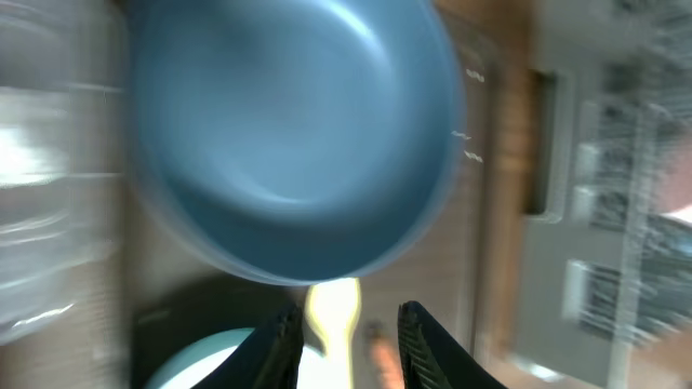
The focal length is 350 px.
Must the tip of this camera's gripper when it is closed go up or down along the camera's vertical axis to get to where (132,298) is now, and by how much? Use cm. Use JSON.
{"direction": "down", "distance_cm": 2.6}

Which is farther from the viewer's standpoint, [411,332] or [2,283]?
[2,283]

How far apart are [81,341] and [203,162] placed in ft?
0.390

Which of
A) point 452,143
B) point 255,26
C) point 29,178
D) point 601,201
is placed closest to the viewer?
point 29,178

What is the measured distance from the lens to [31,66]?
0.557 ft

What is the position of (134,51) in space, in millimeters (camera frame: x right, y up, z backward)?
(-116, 78, -189)

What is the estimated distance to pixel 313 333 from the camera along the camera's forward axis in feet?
0.853

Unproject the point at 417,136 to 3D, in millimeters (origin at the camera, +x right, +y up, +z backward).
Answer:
(52, 44, -262)

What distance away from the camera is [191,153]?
0.205 meters

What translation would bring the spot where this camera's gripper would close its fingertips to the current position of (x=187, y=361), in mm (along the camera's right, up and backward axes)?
(-86, -56, -93)

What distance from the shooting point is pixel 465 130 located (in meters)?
0.324

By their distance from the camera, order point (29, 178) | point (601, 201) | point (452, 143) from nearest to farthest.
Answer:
point (29, 178) < point (452, 143) < point (601, 201)

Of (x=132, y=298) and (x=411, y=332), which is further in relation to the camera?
(x=132, y=298)

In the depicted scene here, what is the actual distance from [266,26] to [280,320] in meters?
0.202

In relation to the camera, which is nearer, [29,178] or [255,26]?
[29,178]

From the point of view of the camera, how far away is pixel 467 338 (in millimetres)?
348

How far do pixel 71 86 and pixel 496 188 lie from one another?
344mm

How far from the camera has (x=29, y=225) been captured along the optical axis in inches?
6.88

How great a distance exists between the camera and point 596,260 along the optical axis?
31.7 centimetres

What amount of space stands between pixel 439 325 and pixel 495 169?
0.308m

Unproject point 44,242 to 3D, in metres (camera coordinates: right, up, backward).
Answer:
(-0.156, -0.024, -0.179)

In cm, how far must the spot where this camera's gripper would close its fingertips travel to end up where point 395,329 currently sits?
22.4

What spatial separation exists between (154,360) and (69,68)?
0.169m

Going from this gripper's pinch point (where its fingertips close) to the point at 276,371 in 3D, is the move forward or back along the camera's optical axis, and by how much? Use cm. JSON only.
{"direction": "back", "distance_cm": 2.9}

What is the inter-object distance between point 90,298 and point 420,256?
0.236 meters

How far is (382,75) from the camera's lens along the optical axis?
10.31 inches

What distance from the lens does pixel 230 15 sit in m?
0.209
